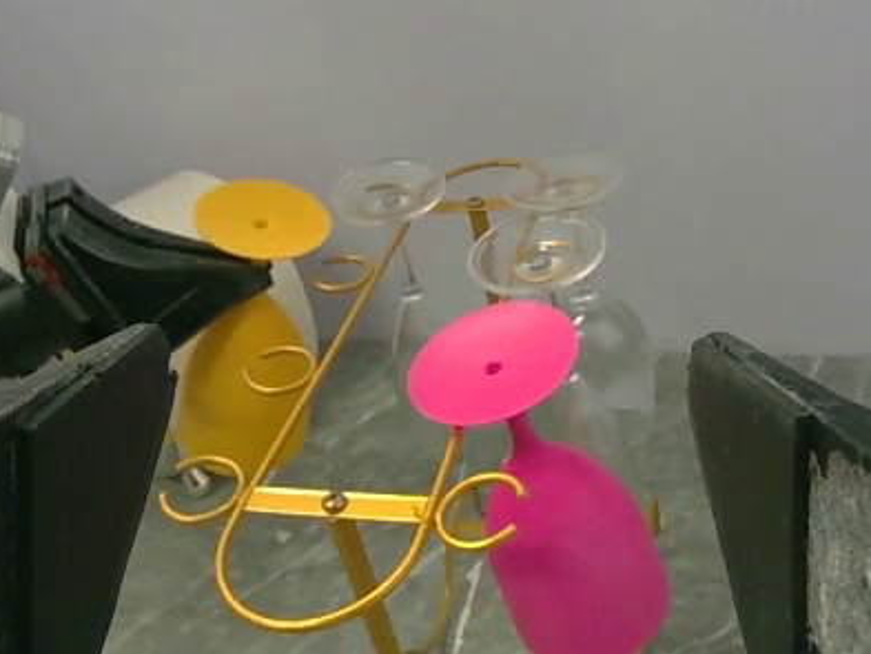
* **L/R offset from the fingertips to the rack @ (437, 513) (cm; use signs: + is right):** -0.6
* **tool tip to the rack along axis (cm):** 4.2
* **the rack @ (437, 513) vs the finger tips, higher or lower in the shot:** lower
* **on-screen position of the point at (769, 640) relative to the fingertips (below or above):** below
